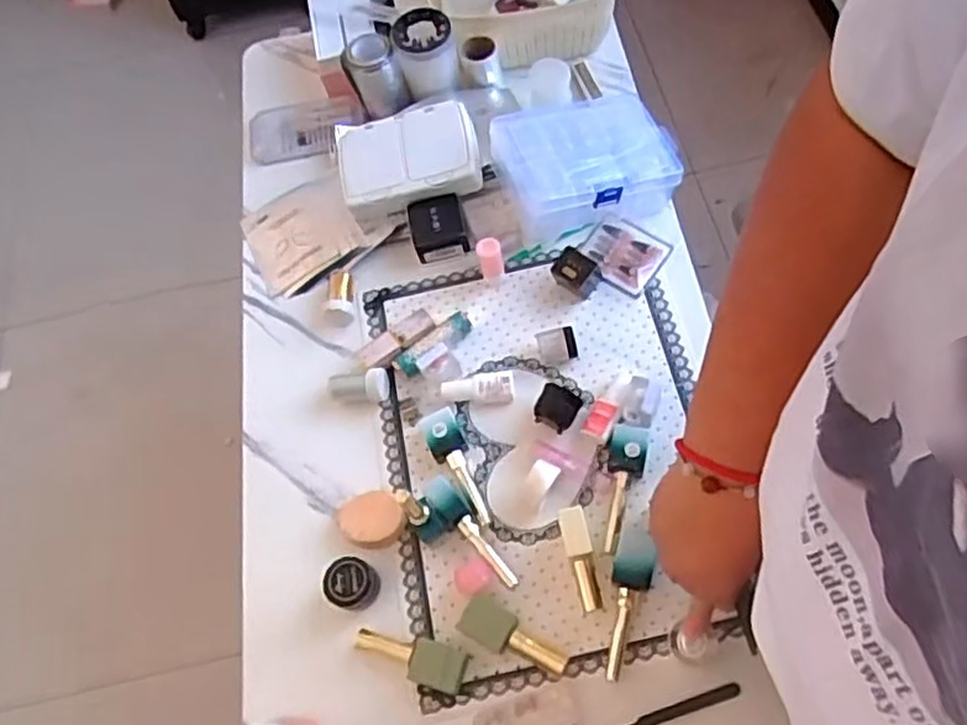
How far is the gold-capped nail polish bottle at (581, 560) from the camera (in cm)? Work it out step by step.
Opposite edges: (569, 507), (591, 613)
Actual size ≈ 8.7 cm
Size in pixels = √((591 - 569)² + (613 - 507)²) = 108 px
Focal length ≈ 760 px
Distance from the camera = focal length × actual size / size in pixels = 760 × 8.7 / 108 = 61.2 cm
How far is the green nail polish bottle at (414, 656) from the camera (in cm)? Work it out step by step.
Opposite edges: (353, 640), (467, 673)
Actual size ≈ 9.3 cm
Size in pixels = √((467 - 353)² + (673 - 640)²) = 119 px
Distance from the camera = focal length × actual size / size in pixels = 760 × 9.3 / 119 = 59.4 cm
